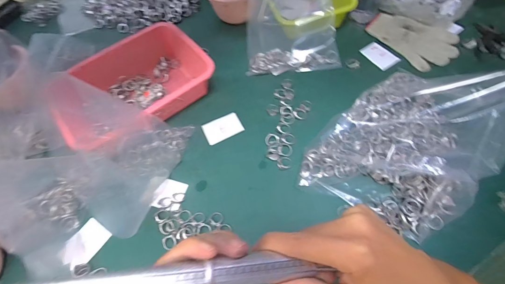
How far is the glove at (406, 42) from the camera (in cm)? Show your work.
Edges: (380, 13), (448, 64)
True span ≈ 20.2 cm
Apparent span = √((448 − 380)² + (64 − 13)²) = 85 px
Focal length ≈ 270 px
Distance = focal length × true span / apparent span = 270 × 20.2 / 85 = 64.2 cm
